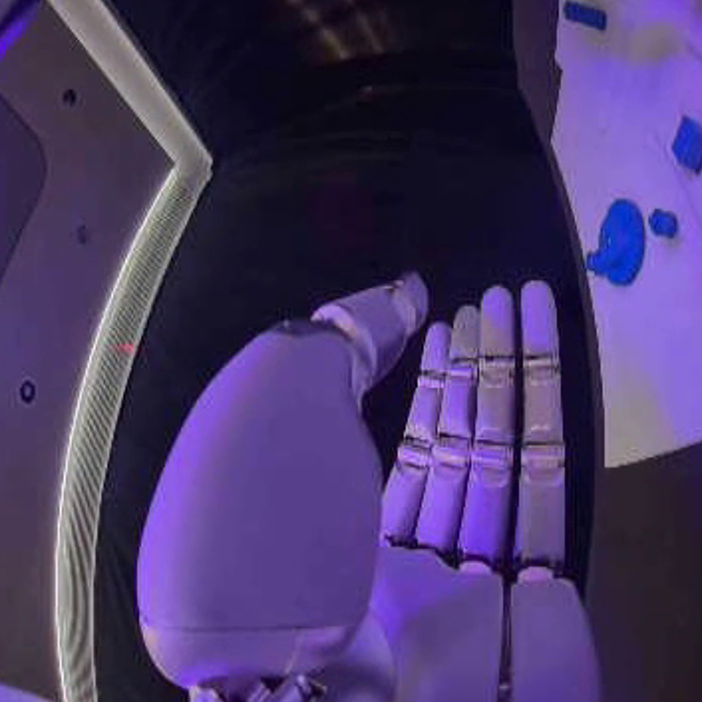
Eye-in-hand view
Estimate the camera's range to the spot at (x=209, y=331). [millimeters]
about 993 millimeters
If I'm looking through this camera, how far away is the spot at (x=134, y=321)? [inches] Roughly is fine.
about 49 inches
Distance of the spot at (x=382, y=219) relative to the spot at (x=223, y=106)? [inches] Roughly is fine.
about 46 inches
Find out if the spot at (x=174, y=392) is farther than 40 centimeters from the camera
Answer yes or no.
yes
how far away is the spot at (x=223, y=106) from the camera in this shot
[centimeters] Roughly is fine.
about 120 centimeters
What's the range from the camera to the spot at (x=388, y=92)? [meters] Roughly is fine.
about 1.07 meters
